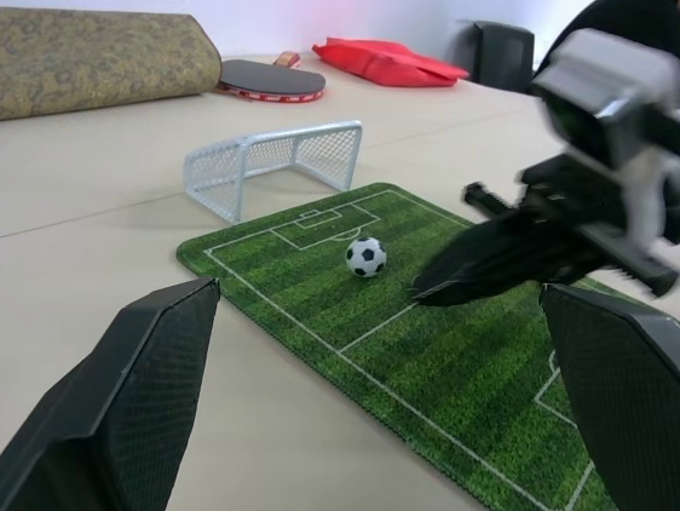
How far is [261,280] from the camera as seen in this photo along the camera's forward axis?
24.7 centimetres

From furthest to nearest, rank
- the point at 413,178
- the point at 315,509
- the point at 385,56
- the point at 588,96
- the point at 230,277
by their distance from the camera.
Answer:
1. the point at 385,56
2. the point at 413,178
3. the point at 230,277
4. the point at 588,96
5. the point at 315,509

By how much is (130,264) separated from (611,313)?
23.2 centimetres

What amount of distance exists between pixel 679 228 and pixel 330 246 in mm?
180

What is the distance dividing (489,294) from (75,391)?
0.631 ft

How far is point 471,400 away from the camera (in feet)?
0.63

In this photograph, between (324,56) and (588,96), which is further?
(324,56)

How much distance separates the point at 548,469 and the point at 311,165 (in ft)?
0.96

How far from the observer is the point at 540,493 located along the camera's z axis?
15.8cm

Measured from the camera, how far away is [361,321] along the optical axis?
0.749 ft

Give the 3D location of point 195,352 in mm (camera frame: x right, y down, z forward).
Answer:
(-27, 18, 87)

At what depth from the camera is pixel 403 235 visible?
12.30 inches

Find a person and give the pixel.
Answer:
(638, 12)

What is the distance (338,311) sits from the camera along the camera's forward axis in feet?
0.76

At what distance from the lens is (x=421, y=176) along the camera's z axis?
421 millimetres

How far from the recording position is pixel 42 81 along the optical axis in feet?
1.38

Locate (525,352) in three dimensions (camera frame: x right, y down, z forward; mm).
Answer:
(87, 46, 223)

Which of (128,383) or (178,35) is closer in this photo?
(128,383)
